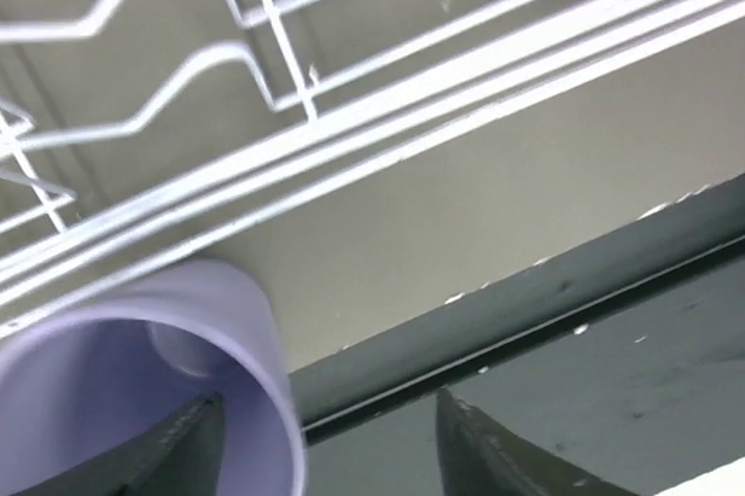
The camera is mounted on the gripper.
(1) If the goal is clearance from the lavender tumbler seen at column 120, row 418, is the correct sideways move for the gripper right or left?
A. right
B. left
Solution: A. right
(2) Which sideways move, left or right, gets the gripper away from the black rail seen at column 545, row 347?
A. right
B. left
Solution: B. left
